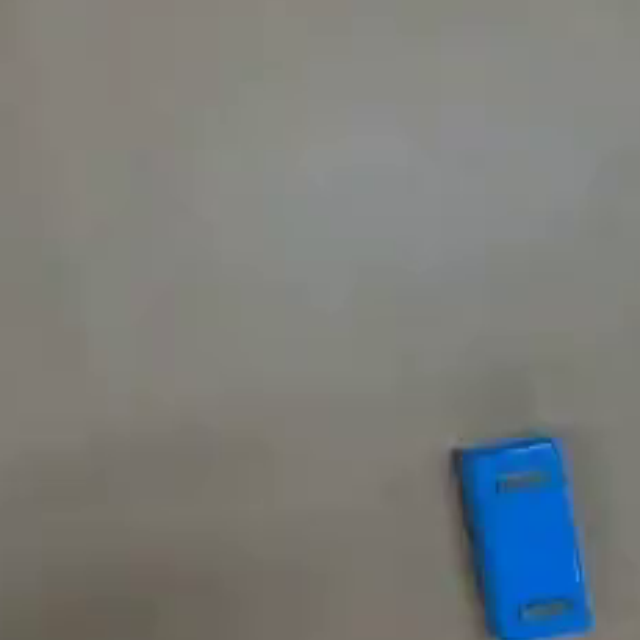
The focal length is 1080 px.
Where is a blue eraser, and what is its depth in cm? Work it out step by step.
Position in the image: (513, 477)
Edges: (473, 550), (574, 530)
Span in pixels = √((574 − 473)² + (550 − 530)²) = 103 px
Physical span ≈ 5.6 cm
Depth = focal length × physical span ÷ span in pixels = 1080 × 5.6 ÷ 103 = 58.7 cm
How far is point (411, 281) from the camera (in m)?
0.616
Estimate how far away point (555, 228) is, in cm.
61.7
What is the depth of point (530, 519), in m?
0.583
